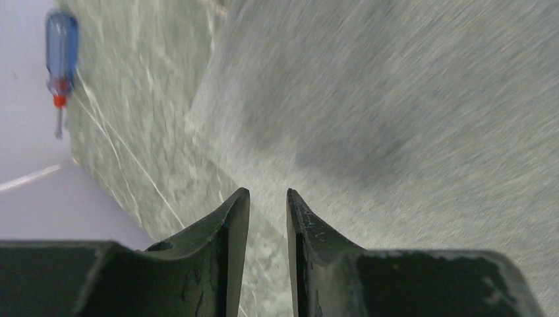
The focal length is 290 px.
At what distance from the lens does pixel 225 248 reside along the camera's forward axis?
0.085 meters

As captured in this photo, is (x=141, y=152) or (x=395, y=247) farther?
(x=141, y=152)

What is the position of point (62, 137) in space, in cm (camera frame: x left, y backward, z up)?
(26.6, -34.6, 2.8)

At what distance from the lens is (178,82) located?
0.196m

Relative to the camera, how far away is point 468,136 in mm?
116

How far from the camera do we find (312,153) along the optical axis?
0.530ft

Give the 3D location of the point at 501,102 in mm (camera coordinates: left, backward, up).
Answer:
(-84, -105, 22)

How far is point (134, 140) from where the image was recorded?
0.861 feet

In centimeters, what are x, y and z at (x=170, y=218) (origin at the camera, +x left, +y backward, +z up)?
(11.0, -28.9, -5.9)

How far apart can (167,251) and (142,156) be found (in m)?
0.223

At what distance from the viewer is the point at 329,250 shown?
0.072 meters

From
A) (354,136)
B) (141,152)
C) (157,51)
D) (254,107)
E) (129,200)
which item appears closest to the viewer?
(354,136)

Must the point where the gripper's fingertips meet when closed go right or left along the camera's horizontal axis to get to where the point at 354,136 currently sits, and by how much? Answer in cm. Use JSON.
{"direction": "right", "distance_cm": 4.4}

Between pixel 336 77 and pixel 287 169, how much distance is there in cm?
6.5

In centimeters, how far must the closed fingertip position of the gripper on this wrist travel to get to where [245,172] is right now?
5.2

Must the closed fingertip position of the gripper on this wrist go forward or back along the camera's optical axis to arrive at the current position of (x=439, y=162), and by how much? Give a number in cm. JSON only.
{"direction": "back", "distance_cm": 2.3}

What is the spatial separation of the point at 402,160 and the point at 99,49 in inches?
9.66

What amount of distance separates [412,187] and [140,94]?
208 millimetres

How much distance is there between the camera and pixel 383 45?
119 millimetres

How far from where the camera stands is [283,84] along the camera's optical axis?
0.152 meters

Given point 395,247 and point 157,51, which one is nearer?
point 395,247

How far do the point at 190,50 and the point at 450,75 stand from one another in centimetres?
14.5

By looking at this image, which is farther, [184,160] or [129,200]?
[129,200]

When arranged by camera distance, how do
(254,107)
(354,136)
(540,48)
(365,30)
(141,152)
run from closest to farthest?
1. (540,48)
2. (365,30)
3. (354,136)
4. (254,107)
5. (141,152)

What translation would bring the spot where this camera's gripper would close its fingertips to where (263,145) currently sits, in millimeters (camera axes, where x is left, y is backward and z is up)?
(4, -30, 27)

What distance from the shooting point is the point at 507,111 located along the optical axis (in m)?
0.106

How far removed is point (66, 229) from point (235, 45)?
0.326m
